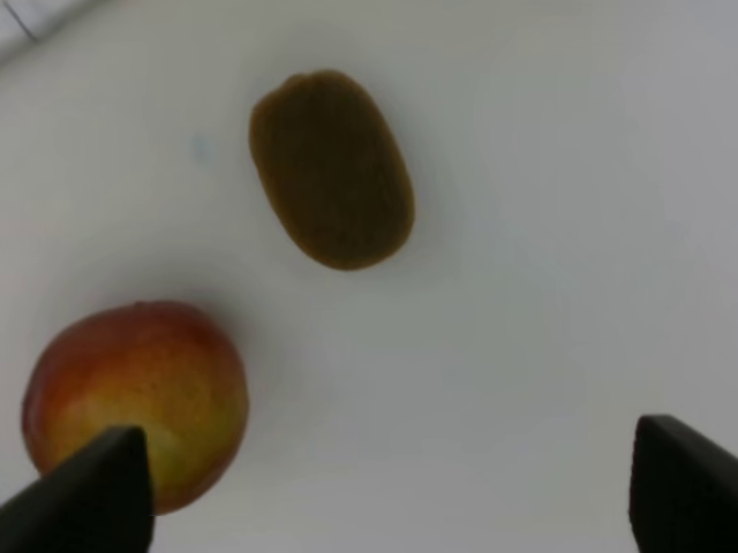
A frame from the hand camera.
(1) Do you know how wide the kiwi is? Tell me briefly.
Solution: 5.6 centimeters or so.
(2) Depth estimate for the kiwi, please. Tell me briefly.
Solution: Around 26.0 centimeters.
